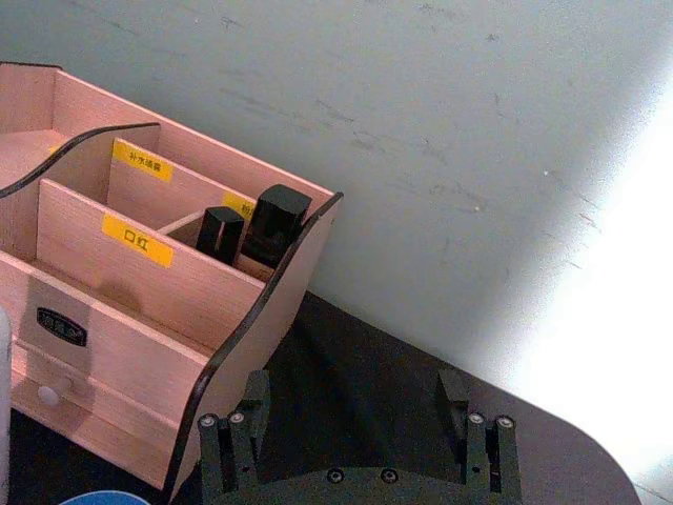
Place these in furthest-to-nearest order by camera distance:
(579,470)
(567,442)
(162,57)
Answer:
(162,57), (567,442), (579,470)

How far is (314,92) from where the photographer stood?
0.383 meters

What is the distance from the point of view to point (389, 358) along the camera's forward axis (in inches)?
15.49

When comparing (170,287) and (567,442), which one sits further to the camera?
(567,442)

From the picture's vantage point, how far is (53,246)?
0.270 metres

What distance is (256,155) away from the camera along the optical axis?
42.2 centimetres

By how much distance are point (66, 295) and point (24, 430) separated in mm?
91

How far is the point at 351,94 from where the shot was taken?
14.72 inches

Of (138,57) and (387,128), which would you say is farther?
(138,57)

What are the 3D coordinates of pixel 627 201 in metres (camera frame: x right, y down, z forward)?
(0.244, -0.043, 0.341)

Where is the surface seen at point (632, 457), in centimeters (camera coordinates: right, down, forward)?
(30.8, 21.1, 42.4)

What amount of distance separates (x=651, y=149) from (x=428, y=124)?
0.573 ft

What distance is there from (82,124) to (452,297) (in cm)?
38.0

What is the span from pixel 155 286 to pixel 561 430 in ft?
1.278

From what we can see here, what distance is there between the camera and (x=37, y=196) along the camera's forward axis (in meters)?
0.258

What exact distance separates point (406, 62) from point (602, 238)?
0.227m

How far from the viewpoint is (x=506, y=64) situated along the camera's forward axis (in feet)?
1.084

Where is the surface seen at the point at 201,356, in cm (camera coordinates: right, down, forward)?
(-6.3, 4.9, 19.8)

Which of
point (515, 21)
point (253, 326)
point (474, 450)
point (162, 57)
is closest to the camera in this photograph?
point (474, 450)

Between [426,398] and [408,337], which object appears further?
[408,337]

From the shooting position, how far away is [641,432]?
0.410 metres

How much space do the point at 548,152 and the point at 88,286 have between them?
36.6 centimetres

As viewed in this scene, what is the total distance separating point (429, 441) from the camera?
0.323m
